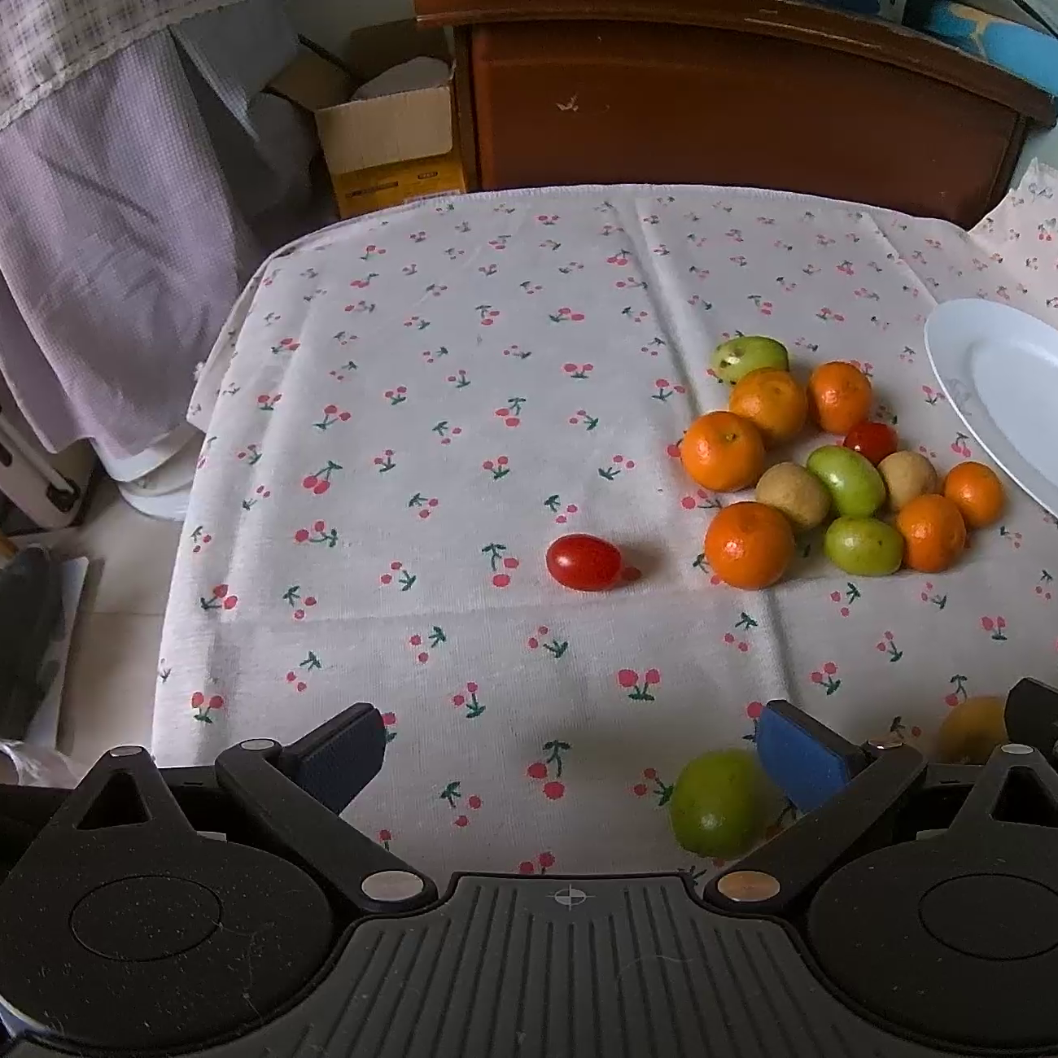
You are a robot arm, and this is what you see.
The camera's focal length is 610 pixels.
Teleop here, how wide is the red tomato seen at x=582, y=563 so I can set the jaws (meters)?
0.026 m or so.
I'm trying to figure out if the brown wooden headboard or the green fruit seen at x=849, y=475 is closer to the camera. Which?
Pretty sure it's the green fruit.
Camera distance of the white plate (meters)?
I'd estimate 0.277 m.
